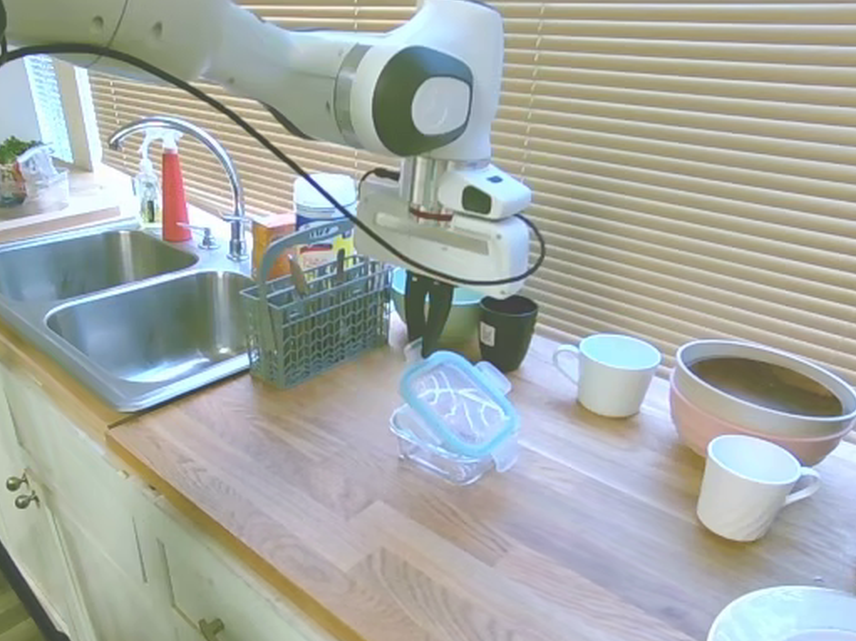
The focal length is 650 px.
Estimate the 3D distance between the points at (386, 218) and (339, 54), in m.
0.192
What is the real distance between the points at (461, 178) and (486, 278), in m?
0.100
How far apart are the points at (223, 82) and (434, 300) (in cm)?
30.2
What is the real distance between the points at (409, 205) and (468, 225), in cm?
7.5
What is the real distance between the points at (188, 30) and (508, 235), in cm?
34.1
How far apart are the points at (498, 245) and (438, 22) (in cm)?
19.7
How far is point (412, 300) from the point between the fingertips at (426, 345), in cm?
5.8
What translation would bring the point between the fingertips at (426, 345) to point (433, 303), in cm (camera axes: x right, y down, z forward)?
0.3, -4.3, -4.3
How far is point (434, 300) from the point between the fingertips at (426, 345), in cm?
6.5
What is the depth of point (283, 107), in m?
0.581
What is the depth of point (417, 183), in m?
0.622
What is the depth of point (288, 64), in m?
0.561
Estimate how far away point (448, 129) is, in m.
0.544
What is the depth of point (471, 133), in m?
0.594
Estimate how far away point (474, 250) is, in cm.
63.8
